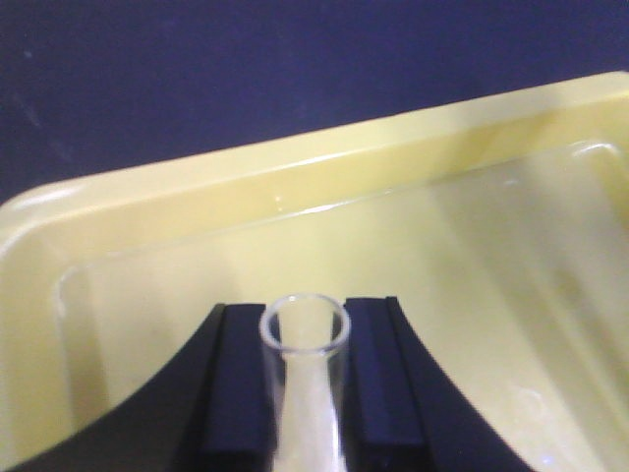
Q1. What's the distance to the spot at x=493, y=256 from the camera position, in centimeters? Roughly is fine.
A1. Approximately 24 centimeters.

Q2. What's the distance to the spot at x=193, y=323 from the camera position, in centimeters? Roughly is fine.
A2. Approximately 21 centimeters.

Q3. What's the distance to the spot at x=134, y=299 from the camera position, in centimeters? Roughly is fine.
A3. Approximately 21 centimeters.

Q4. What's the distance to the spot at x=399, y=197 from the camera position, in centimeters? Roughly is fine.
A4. Approximately 25 centimeters.

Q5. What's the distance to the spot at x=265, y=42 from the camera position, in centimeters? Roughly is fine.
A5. Approximately 27 centimeters.

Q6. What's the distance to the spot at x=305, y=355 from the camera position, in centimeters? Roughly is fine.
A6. Approximately 9 centimeters.

